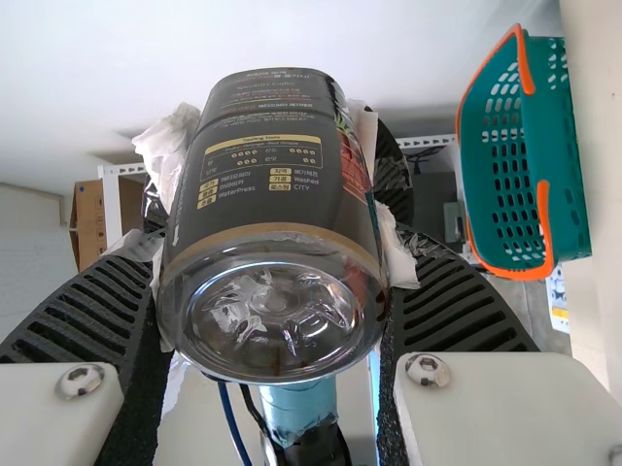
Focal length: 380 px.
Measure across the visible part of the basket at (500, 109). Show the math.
True size: about 38.7 cm
Opposite edges: (502, 39), (533, 278)
Apparent size = sqrt((533 - 502)^2 + (278 - 39)^2) = 241 px
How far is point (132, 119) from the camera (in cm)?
111.3
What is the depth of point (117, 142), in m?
1.30
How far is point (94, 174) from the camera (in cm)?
170.9
